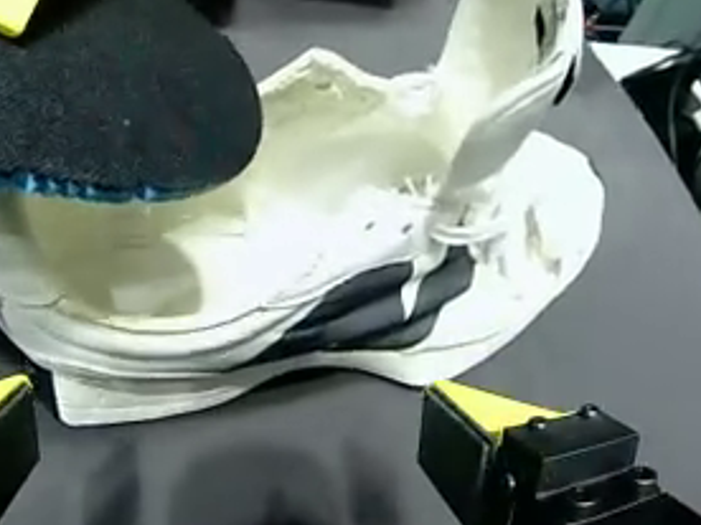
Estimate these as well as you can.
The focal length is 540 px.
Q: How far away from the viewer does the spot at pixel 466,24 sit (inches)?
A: 6.6 in
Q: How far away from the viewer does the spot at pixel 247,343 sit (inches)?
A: 6.4 in
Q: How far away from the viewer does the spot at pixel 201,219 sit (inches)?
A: 6.8 in
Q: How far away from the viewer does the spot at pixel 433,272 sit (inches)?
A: 7.8 in
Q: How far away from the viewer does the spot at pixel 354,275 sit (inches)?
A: 6.4 in
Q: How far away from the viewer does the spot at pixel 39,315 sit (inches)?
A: 5.3 in
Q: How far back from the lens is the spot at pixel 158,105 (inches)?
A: 4.3 in
